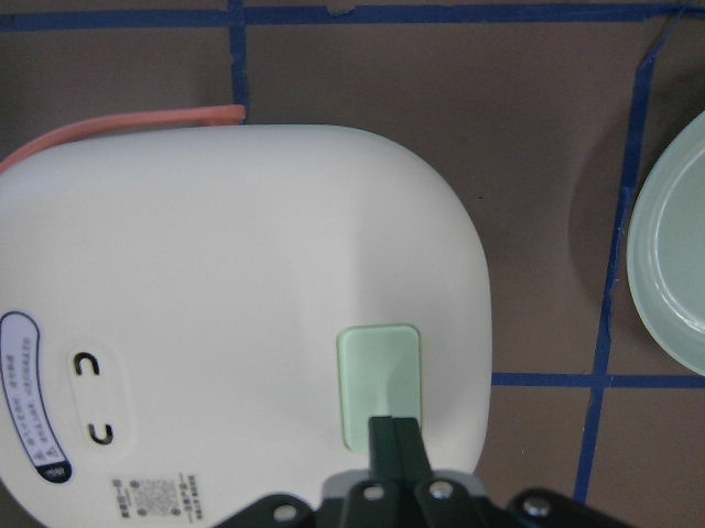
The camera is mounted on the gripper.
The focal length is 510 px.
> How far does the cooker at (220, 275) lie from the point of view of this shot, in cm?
16.4cm
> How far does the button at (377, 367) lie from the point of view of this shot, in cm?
16.9cm
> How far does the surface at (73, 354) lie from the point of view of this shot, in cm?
17.2cm
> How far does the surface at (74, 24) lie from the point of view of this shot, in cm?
30.6cm
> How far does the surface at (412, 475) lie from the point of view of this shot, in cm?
12.3cm
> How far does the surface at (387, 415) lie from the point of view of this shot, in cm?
17.1cm
